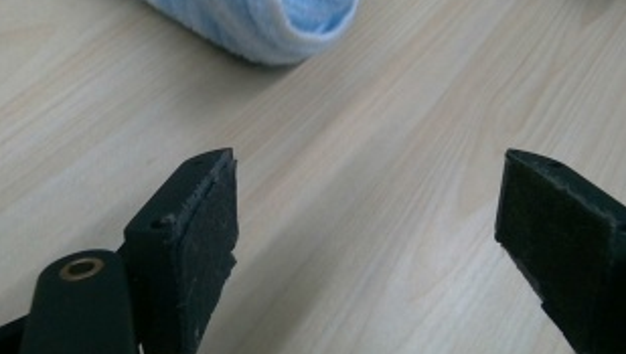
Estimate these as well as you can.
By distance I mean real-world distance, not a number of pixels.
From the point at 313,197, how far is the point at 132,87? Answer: Just about 8.0 centimeters.
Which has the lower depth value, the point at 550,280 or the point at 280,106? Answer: I'd say the point at 550,280.
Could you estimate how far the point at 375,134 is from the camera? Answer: Somewhere near 18.5 centimeters.
